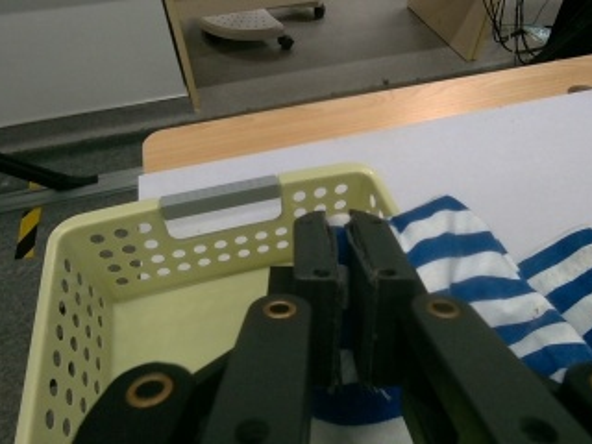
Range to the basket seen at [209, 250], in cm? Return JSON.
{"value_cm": 29.4}
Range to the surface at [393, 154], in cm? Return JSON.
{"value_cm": 40.9}
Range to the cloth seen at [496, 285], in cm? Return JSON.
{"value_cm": 14.1}
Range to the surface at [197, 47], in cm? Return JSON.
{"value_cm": 177.7}
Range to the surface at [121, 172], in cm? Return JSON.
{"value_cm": 127.9}
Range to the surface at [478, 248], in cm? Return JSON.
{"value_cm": 15.2}
